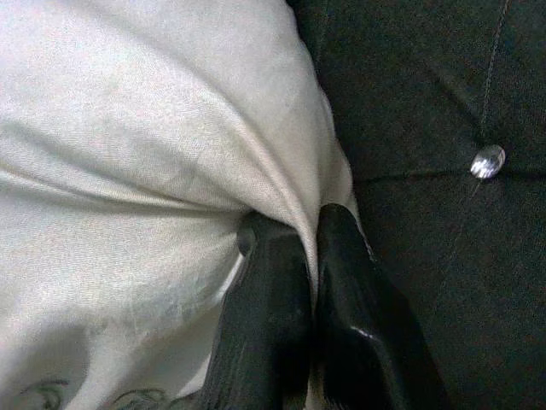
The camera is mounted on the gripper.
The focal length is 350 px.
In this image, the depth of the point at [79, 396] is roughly 10.0 cm.
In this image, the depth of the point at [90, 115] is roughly 8.3 cm.
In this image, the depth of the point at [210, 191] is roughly 8.5 cm.
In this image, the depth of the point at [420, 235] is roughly 26.1 cm.
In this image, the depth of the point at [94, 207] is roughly 9.2 cm.
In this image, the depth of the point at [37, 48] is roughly 8.7 cm.
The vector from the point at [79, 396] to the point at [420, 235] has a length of 23.3 cm.
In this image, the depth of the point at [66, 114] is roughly 8.4 cm.
